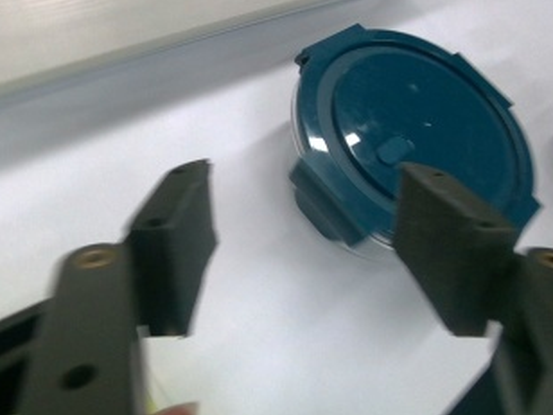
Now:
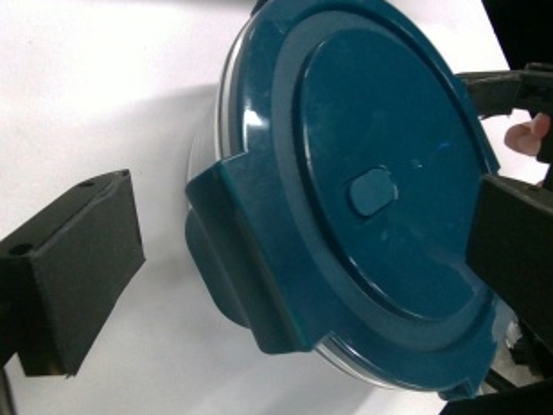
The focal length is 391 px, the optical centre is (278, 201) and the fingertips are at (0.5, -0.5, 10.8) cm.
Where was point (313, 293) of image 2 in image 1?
[368, 210]
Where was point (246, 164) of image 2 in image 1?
[314, 156]
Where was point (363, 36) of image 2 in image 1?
[370, 59]
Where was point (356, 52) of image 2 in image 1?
[367, 72]
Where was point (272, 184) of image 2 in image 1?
[330, 163]
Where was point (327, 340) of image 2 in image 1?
[382, 231]
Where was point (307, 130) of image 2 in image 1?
[343, 128]
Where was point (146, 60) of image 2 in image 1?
[248, 120]
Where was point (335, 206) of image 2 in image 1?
[371, 164]
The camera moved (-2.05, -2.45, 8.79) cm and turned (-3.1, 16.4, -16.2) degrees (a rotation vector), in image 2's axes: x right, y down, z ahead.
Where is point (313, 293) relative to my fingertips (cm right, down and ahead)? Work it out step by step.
Same point in image 1: (368, 210)
Lens distortion: small
Without the rotation = (368, 210) rotated by (3.1, -16.4, 16.2) degrees = (253, 198)
Disparity in y = 198 − 293 = -95 px
Pixels from centre = 198 − 201 = -3 px
Depth = (focal length × move down − pixels from centre × move ahead) / disparity = (391 × (-2.45) − (-3) × 8.79) / (-95) = (-957.95 − (-26.37)) / (-95) = -931.58 / (-95) = 9.8 cm
Right of the camera = (x − centre x) × depth / focal length = (313 − 278) × 9.8 / 391 = 0.9 cm
Down from the camera = (y − centre y) × depth / focal length = (293 − 201) × 9.8 / 391 = 2.3 cm
From the fingertips = (right, down, depth) − fingertips = (0.9, 2.3, 9.8) − (0.5, -0.5, 10.8) = (0.4, 2.8, -1.0) cm
If I closed now, would that point be between the fingertips? no
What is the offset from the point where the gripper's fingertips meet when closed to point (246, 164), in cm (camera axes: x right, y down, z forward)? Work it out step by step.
Same point in image 1: (314, 156)
Lens distortion: small
Without the rotation = (314, 156) rotated by (3.1, -16.4, 16.2) degrees = (217, 130)
Disparity in y = 130 − 164 = -34 px
Pixels from centre = 130 − 201 = -71 px
Depth = (focal length × move down − pixels from centre × move ahead) / disparity = (391 × (-2.45) − (-71) × 8.79) / (-34) = (-957.95 − (-624.09)) / (-34) = -333.86 / (-34) = 9.8 cm
Right of the camera = (x − centre x) × depth / focal length = (246 − 278) × 9.8 / 391 = -0.8 cm
Down from the camera = (y − centre y) × depth / focal length = (164 − 201) × 9.8 / 391 = -0.9 cm
From the fingertips = (right, down, depth) − fingertips = (-0.8, -0.9, 9.8) − (0.5, -0.5, 10.8) = (-1.3, -0.4, -1.0) cm
If I closed now, would that point be between the fingertips? yes
